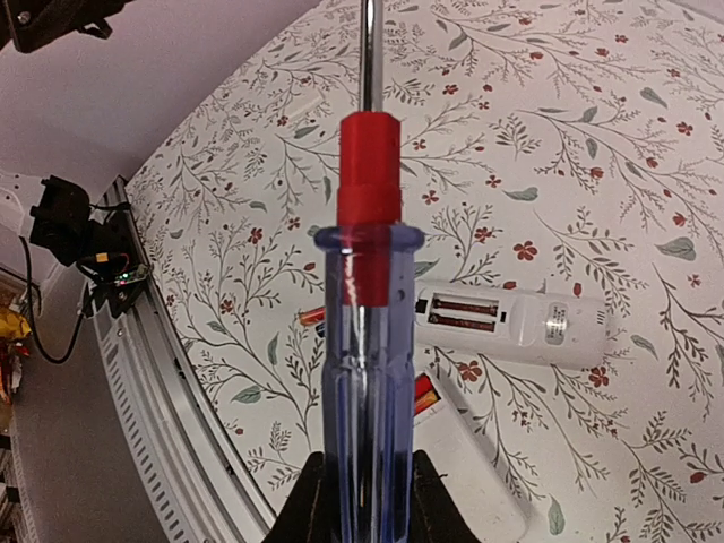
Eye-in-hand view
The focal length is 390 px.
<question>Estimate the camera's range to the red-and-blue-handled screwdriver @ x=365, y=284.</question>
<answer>76 mm</answer>
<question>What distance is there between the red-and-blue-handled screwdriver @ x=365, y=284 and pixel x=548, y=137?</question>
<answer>294 mm</answer>
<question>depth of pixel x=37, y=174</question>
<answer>492 mm</answer>
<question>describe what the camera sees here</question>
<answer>A gripper holds a screwdriver upright over a white floral-patterned surface where a white remote with an open battery compartment, another white device and some loose batteries are lying.</answer>
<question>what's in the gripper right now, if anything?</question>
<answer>A screwdriver with a clear blue and red handle</answer>
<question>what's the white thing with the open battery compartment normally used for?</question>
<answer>Controlling an appliance remotely</answer>
